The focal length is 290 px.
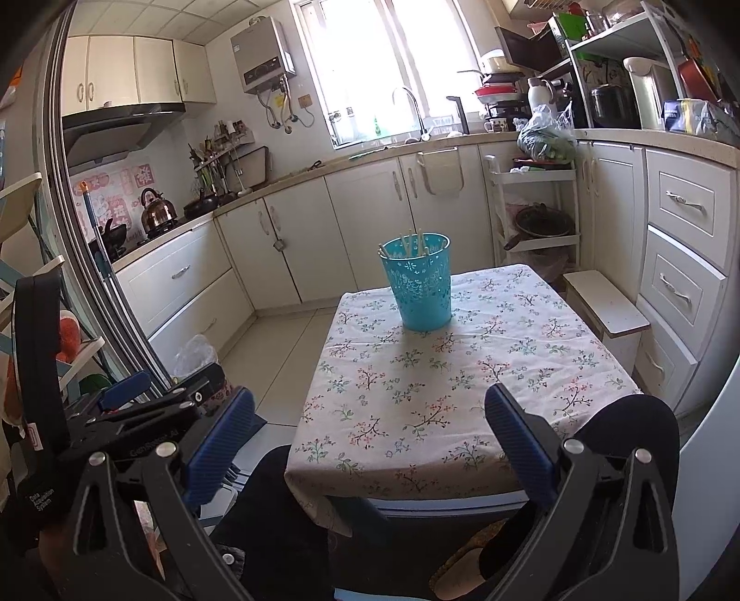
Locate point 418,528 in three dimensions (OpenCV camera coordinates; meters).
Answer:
(0.116, 0.533, 0.537)

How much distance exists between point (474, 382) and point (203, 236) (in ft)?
5.17

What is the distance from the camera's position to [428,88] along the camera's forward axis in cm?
138.6

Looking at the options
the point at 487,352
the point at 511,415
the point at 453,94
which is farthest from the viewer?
the point at 453,94

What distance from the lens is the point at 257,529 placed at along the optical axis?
26.0cm

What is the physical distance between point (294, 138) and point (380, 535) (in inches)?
82.81

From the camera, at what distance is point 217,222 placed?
1487mm

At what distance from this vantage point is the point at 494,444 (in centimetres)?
29.2

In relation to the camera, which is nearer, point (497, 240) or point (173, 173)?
point (497, 240)

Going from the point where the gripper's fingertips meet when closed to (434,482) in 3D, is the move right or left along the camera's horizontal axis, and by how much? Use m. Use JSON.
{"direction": "right", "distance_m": 0.077}

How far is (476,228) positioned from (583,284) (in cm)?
61.5

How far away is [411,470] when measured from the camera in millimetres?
301

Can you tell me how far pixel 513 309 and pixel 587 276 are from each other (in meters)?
0.57

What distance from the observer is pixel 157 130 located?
3.840 feet

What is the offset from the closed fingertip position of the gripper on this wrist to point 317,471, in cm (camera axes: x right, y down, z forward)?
(-7.2, 17.5, 19.8)

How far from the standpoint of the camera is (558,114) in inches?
28.58

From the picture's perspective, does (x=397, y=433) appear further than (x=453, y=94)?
No

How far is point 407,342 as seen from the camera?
1.726ft

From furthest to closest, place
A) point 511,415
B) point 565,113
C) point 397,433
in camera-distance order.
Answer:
point 565,113 → point 397,433 → point 511,415

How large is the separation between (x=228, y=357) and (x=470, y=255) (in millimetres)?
1428

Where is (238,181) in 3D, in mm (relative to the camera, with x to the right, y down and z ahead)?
(-925, -895, 1698)

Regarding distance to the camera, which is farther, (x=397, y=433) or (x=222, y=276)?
(x=222, y=276)

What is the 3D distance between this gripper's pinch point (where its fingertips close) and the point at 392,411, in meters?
0.28

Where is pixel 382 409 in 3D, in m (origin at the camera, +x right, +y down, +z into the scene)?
(0.017, 0.145, 0.399)

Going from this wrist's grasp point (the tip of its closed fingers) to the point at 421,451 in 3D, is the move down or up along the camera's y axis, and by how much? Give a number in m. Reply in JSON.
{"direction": "down", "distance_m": 0.138}

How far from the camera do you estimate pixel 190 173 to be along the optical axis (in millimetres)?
1701

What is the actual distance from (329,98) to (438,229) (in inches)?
47.42
